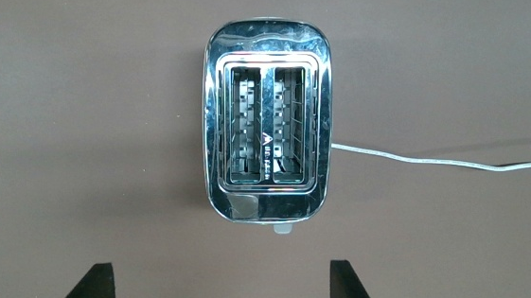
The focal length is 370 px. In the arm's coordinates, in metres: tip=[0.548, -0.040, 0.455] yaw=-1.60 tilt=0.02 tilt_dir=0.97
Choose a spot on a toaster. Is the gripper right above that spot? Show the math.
Toaster: at (265, 122)
Where the gripper would land: (239, 154)
Gap right in the image: about 0.033 m
Gap up in the image: about 0.045 m
Image right, in the arm's axes = (cos(yaw), sin(yaw)) = (cos(-1.60), sin(-1.60)) = (-0.029, -1.000)
Image up, in the arm's axes = (-sin(yaw), cos(yaw)) = (1.000, -0.029)
Move = gap right * image right + gap up * image up = 0.033 * (-0.029, -1.000) + 0.045 * (1.000, -0.029) = (0.044, -0.034) m
Target = tip + move = (0.548, -0.040) + (0.044, -0.034) = (0.592, -0.074) m
Length of the move = sqrt(0.044^2 + (-0.034)^2) = 0.056 m
Lined up (within 0.02 m)? 0.056 >= 0.02, so no
